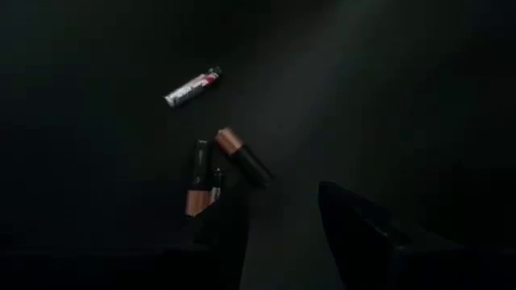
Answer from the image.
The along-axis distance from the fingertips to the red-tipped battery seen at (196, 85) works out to 89 millimetres.
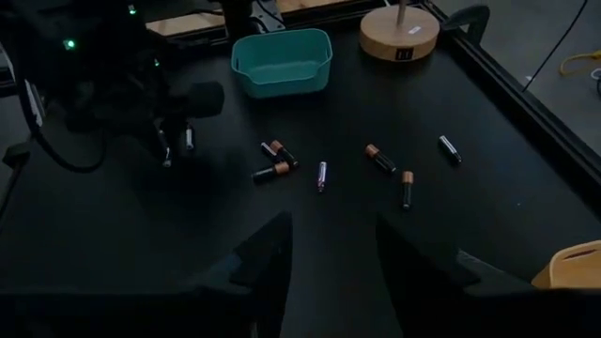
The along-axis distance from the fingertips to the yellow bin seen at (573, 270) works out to 146 millimetres.
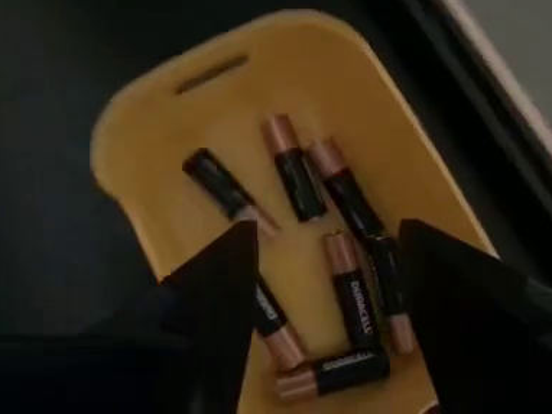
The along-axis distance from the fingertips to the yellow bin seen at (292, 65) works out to 96 millimetres.
